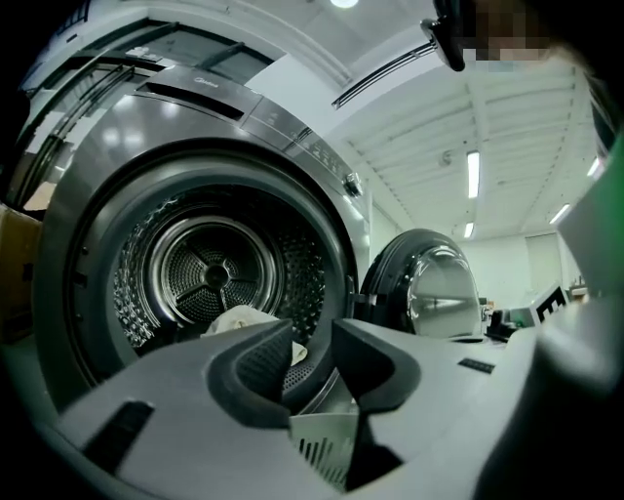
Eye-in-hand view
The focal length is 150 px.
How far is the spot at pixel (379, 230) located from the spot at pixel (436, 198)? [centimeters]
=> 167.0 cm
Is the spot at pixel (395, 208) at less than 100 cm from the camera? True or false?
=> false
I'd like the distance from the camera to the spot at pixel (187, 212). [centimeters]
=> 43.7 cm
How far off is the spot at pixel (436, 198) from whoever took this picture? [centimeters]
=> 265.8 cm
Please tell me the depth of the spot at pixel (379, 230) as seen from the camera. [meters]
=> 2.750 m
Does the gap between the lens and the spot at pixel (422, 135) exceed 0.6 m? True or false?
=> true
